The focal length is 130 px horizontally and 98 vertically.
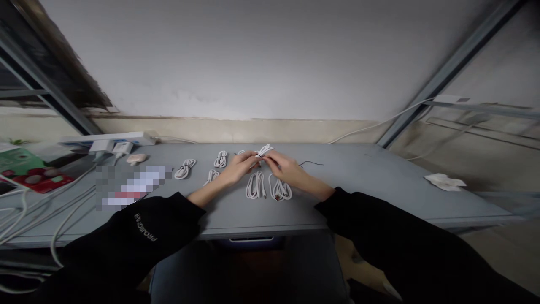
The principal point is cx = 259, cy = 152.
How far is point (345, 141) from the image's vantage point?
58.9 centimetres

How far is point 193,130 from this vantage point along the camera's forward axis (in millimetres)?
504

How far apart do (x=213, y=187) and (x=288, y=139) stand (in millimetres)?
411

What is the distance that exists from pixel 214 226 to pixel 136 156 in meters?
0.375

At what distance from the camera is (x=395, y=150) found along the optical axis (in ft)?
1.960

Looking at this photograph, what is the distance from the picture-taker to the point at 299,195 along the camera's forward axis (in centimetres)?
31.4

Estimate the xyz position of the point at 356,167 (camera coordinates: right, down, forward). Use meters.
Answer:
(0.303, 0.062, 0.415)

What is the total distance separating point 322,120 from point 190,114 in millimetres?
490

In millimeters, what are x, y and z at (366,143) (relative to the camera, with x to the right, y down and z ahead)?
(477, -53, 593)

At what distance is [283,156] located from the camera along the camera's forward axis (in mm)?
268

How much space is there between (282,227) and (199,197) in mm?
162

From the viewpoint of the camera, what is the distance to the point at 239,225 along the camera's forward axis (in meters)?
0.243

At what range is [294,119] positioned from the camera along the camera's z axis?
509mm

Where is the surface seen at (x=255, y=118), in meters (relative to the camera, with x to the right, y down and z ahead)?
(-0.013, -0.166, 0.491)

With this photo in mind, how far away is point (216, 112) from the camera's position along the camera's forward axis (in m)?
0.472

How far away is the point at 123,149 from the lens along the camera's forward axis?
17.38 inches
